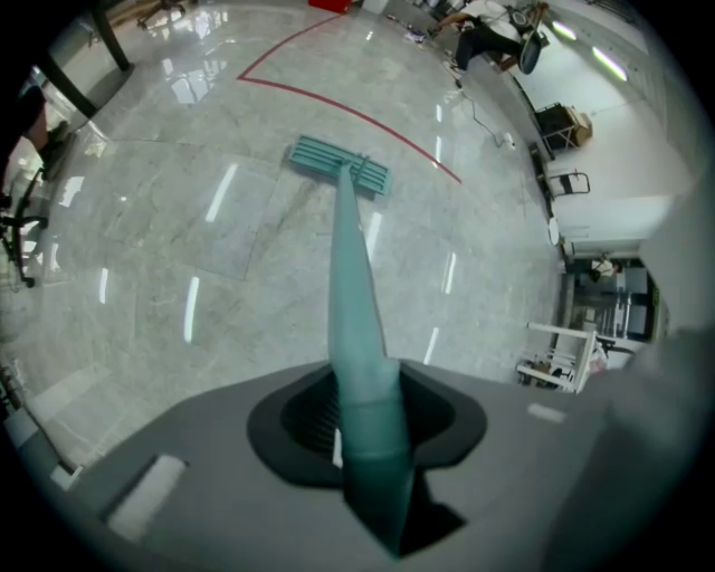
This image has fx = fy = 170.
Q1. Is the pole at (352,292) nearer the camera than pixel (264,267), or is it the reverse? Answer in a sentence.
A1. That's the pole at (352,292).

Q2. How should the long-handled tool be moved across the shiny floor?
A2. Keep a steady grip on the handle and slide the flat head gently so it doesn't scratch the floor.

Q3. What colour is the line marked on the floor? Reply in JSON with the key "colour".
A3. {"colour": "red"}

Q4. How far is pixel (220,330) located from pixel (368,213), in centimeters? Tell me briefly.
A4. Roughly 60.6 centimetres in a straight line.

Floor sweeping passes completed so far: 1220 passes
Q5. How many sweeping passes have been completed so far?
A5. 1220 passes

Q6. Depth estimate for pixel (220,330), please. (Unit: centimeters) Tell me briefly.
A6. Estimated at 41.0 centimetres.

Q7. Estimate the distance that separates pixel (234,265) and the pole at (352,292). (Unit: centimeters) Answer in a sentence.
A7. It's about 48.1 centimetres.

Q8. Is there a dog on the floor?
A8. No, there isn't.

